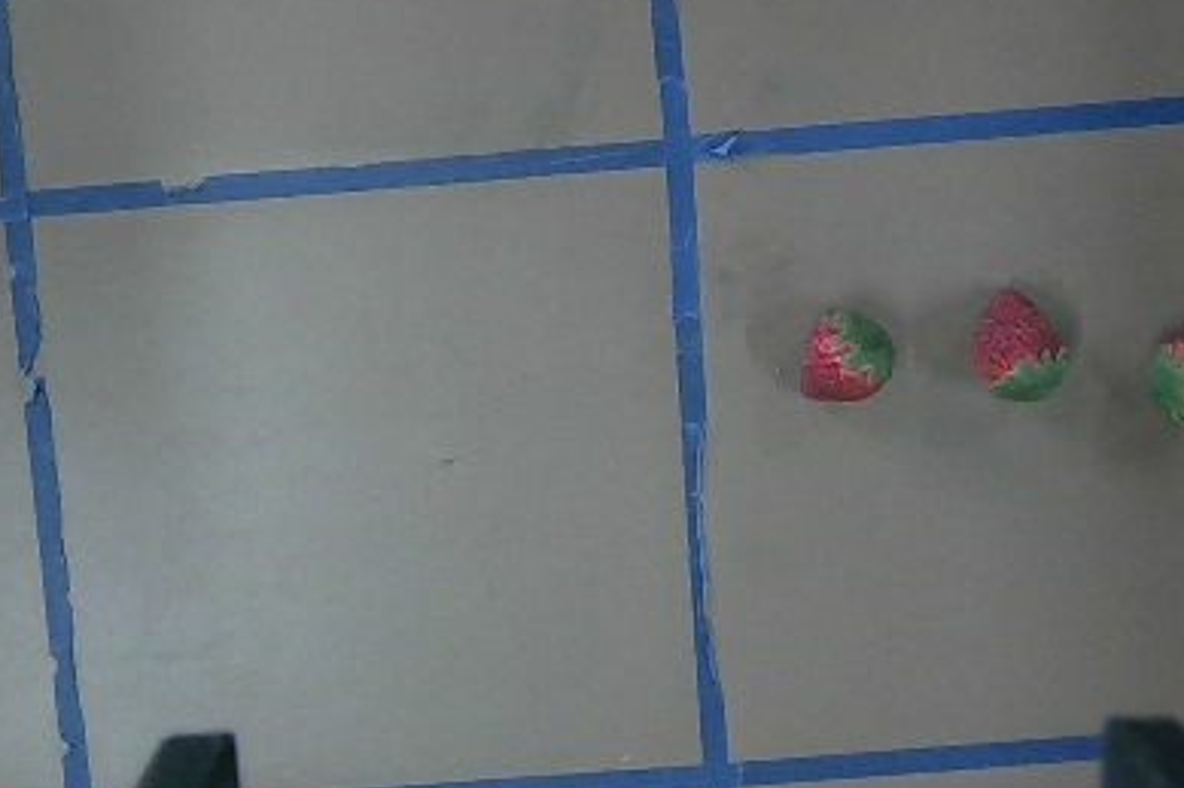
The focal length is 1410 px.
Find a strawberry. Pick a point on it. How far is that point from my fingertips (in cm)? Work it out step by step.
Where the fingertips would meet: pixel (662, 760), depth ~ 16.0 cm
Strawberry: pixel (1021, 354), depth ~ 49.2 cm
Forward = object depth - fingertip depth = 49.2 - 16.0 = 33.2 cm
Right of the fingertips ~ 15.0 cm
Down from the fingertips ~ -2.2 cm
Total distance = sqrt(forward**2 + right**2 + down**2) = sqrt(33.2**2 + 15.0**2 + (-2.2)**2) = 36.5 cm
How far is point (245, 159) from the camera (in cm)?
51.8
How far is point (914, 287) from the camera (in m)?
0.52
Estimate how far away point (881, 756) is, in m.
0.54
